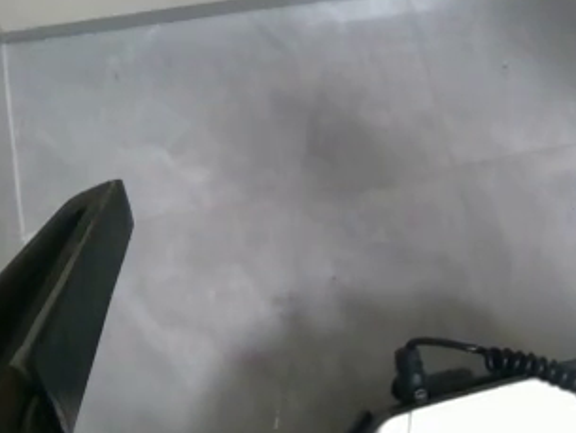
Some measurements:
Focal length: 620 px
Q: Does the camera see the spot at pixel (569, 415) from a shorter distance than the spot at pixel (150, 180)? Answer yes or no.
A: yes
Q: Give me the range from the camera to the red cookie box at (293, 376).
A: I can't tell, because I don't see any red cookie box.
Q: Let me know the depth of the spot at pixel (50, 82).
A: 31.2 in
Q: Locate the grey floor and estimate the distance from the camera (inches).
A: (355, 218), 31.0 in
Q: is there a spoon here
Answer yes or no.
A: no
